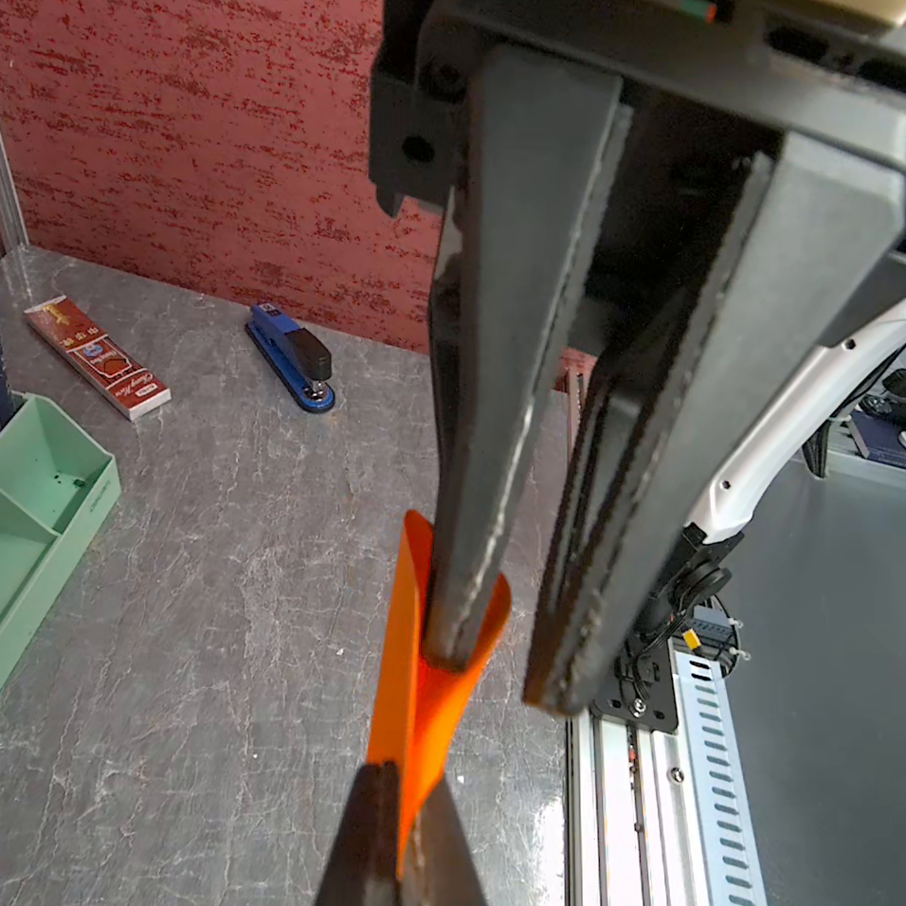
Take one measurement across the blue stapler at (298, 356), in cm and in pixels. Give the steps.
Physical span ≈ 14.8 cm
Edge pixels: (261, 303), (333, 406)
Apparent span = √((333 − 261)² + (406 − 303)²) = 126 px
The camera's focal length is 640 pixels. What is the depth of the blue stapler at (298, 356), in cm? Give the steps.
Depth = focal length × physical span / apparent span = 640 × 14.8 / 126 = 75.2 cm
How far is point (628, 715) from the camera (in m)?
0.504
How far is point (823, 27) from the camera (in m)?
0.093
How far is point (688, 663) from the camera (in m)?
0.554
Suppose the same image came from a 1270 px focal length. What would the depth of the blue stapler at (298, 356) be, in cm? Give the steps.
Depth = focal length × physical span / apparent span = 1270 × 14.8 / 126 = 149.2 cm
